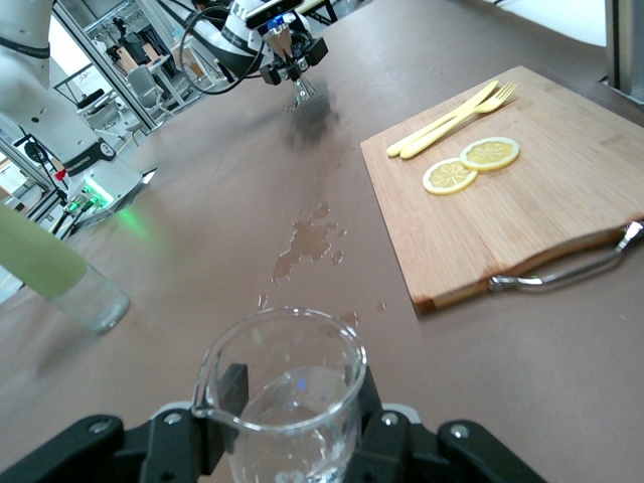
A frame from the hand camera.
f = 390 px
- Under 160 centimeters from the camera, the spot at column 47, row 46? (yes/no)
= yes
- From where this photo was taken, how far away is the spot at column 237, row 104, in centimetres? A rough figure will do.
= 123
- How far does the camera sit from the spot at column 213, row 209, in centimetres? A rough figure will do.
= 70
- Depth estimate for the spot at column 87, row 441, please. I need it in centimetres. A rough figure will do.
= 10
- How far from the camera would you say the spot at column 106, row 436 is, in centimetres? A rough figure will do.
= 10
- The spot at column 131, row 176 — depth, in centimetres? A rough figure will do.
= 104
- How far is the spot at column 605, row 420 from where the picture was taken, in centimetres? A rough figure will do.
= 22
